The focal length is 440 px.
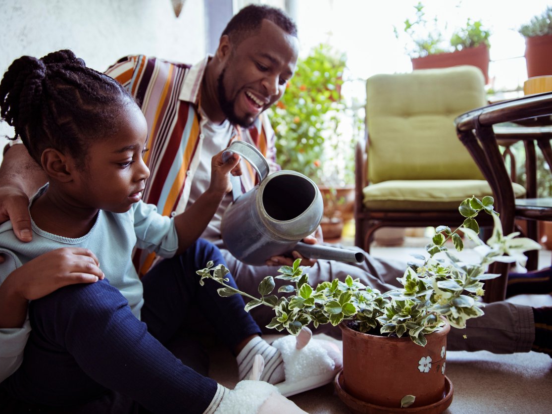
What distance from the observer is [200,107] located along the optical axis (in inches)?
56.8

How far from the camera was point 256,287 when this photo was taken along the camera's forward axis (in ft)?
4.07

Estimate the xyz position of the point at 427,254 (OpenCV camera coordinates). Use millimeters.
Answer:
(298, 94, 868)

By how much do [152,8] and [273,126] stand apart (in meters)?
1.29

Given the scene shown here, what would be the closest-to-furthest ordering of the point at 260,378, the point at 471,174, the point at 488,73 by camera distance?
the point at 260,378 → the point at 471,174 → the point at 488,73

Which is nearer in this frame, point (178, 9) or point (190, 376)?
point (190, 376)

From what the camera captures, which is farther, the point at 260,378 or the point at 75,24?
the point at 75,24

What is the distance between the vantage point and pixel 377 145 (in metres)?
2.46

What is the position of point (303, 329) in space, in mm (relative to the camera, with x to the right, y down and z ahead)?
(61, 274, 991)

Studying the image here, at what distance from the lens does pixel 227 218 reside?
42.3 inches

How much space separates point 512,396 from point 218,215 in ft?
3.11

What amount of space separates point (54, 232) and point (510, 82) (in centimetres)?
311

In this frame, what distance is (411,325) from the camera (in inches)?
30.1

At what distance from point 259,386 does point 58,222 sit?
0.49 meters

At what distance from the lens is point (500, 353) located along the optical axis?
113 cm

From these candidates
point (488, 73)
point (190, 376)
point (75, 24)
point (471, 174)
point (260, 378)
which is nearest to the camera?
point (190, 376)

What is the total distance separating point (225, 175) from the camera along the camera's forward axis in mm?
1049

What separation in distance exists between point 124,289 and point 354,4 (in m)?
3.39

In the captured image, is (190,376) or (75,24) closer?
(190,376)

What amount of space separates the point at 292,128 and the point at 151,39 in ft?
4.26

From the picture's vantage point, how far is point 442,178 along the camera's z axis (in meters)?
2.38

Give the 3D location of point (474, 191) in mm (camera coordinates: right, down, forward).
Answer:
(820, -63, 1839)

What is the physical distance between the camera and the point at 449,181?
2120 mm
